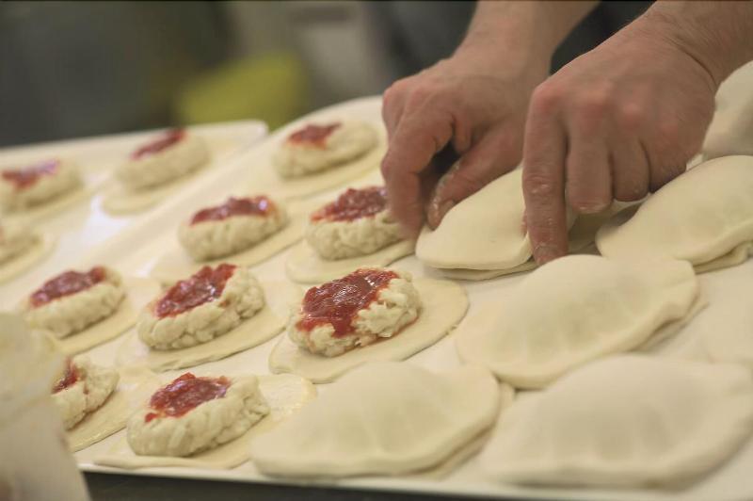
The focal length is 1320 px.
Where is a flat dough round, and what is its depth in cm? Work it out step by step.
Pixel: (235, 449)
Opposite edges: (96, 462), (314, 393)
Apparent size = √((314 − 96)² + (462 − 393)²) = 229 px
Physical size ≈ 12.2 cm
Distance = focal length × physical size ÷ apparent size = 1320 × 12.2 ÷ 229 = 70.3 cm
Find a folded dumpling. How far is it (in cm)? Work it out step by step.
Pixel: (381, 423)
Opposite edges: (251, 455), (498, 393)
Apparent size = √((498 − 251)² + (455 − 393)²) = 255 px
Physical size ≈ 12.1 cm
Distance = focal length × physical size ÷ apparent size = 1320 × 12.1 ÷ 255 = 62.6 cm
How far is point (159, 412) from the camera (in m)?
0.703
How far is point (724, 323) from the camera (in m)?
0.630
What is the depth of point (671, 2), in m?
0.691
